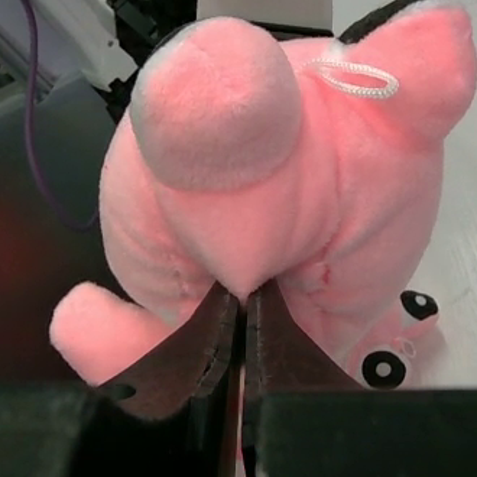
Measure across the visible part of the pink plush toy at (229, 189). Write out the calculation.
Actual size ≈ 9.0 cm
Edges: (101, 189), (440, 191)
Size in pixels = √((440 - 101)² + (191 - 189)²) = 339 px
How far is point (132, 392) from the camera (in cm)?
7.2
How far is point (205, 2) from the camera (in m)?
0.249
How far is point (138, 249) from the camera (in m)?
0.148
